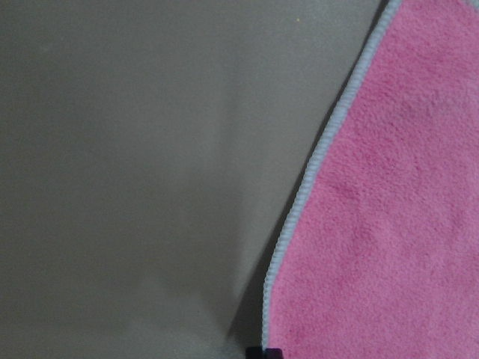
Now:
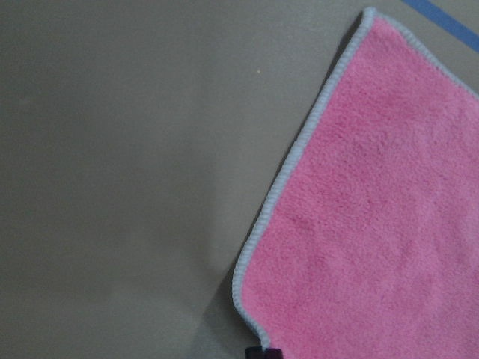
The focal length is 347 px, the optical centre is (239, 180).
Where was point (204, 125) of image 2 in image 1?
[240, 84]
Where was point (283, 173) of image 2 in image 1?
[325, 137]
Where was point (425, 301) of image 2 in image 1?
[477, 277]
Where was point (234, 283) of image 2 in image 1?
[274, 259]
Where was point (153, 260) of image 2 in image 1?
[188, 233]
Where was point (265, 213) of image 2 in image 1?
[307, 181]
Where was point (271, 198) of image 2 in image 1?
[312, 165]
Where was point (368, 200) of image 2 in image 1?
[417, 167]
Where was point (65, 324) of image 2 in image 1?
[97, 302]
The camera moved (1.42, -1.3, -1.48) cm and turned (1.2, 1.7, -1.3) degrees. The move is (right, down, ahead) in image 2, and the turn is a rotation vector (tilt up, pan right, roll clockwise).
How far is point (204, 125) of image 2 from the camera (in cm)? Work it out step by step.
Match in image 1: (240, 84)
Lens distortion: small
Corrected for the turn = (240, 84) rotated by (-1.2, -1.7, 1.3) degrees = (232, 92)
Parallax in y = 92 - 125 = -33 px
Pixels from centre = 92 - 180 = -88 px
Depth = (focal length * move down - pixels from centre * move ahead) / parallax = (347 * (-1.3) - (-88) * (-1.48)) / (-33) = (-451.1 - 130.24) / (-33) = -581.34 / (-33) = 17.6 cm
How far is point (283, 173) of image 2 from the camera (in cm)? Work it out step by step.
Match in image 1: (325, 137)
Lens distortion: small
Corrected for the turn = (325, 137) rotated by (-1.2, -1.7, 1.3) degrees = (315, 146)
Parallax in x = 315 - 283 = 32 px
Pixels from centre = 315 - 239 = 76 px
Depth = (focal length * move right - pixels from centre * move ahead) / parallax = (347 * 1.42 - 76 * (-1.48)) / 32 = (492.74 - (-112.48)) / 32 = 605.22 / 32 = 18.9 cm
